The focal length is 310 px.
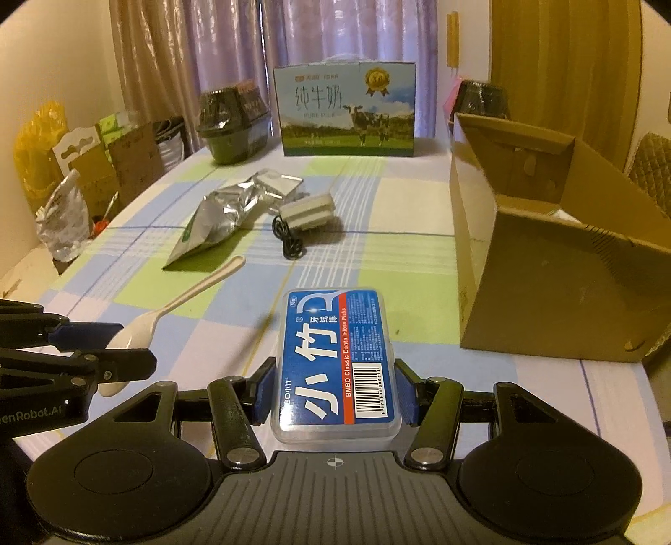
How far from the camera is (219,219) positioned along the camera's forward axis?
0.379 metres

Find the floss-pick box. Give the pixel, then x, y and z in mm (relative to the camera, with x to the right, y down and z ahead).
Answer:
(335, 360), at (1, 28, 124)

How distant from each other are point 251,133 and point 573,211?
63.2cm

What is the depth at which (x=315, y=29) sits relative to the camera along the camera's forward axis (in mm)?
1096

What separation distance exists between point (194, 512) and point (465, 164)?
33.5cm

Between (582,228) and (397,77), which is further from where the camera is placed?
(397,77)

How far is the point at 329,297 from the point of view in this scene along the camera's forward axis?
0.485 feet

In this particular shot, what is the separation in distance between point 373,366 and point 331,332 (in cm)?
2.4

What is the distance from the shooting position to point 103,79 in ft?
3.941

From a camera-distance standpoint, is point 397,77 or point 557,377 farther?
point 397,77

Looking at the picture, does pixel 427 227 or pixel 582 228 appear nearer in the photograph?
pixel 582 228

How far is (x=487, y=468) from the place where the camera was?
5.0cm

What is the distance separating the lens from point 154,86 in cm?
132.5

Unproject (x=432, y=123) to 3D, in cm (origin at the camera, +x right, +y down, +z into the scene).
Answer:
(47.5, -80.1, 130.5)

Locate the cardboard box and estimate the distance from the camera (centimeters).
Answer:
(545, 268), 17.3 centimeters

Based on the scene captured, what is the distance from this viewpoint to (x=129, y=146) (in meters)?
1.003

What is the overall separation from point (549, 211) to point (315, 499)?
530mm

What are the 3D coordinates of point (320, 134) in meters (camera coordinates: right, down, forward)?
(-0.027, -0.313, 0.575)

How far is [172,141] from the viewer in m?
1.309
